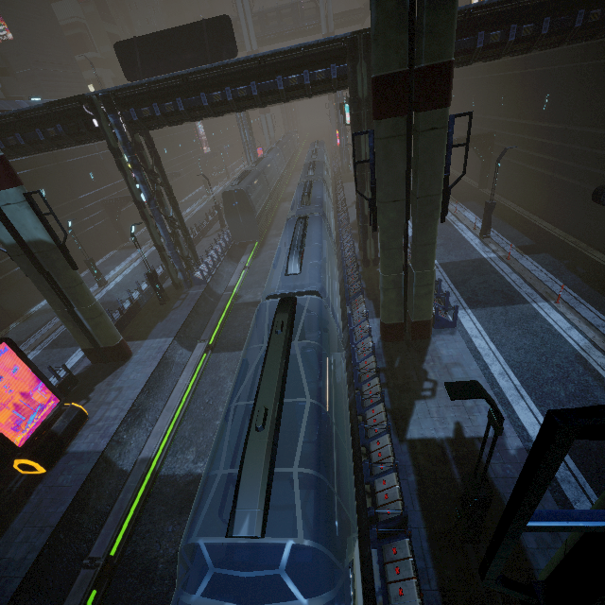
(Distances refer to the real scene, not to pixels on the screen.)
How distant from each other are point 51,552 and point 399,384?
12.9 m

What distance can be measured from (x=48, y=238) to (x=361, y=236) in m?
16.0

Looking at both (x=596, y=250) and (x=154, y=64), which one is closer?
(x=596, y=250)

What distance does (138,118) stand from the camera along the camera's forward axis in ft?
53.5

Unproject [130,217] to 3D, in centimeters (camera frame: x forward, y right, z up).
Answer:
(3694, -2095, 1033)

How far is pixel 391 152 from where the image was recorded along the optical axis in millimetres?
9688

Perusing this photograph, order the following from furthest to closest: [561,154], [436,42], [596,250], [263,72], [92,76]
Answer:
[92,76] > [561,154] > [596,250] > [263,72] > [436,42]

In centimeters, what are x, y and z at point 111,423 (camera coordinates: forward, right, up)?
(1302, -824, -519)

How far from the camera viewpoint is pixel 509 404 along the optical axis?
10.7 m

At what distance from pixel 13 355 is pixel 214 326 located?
894 centimetres

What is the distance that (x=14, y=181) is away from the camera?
1152 cm

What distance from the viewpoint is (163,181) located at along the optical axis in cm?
2059

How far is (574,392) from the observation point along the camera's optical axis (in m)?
10.6

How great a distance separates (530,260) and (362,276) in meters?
9.79

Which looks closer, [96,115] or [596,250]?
[96,115]

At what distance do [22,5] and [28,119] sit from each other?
39.6 meters

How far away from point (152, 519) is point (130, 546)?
0.87 m

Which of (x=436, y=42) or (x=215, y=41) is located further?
(x=215, y=41)

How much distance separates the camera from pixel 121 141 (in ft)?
55.7

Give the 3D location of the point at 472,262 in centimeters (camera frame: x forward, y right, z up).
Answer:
(1880, 1054, 250)

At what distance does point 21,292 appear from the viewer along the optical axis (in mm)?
23562

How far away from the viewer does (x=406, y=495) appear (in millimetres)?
8852

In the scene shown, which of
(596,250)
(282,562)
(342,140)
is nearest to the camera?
(282,562)
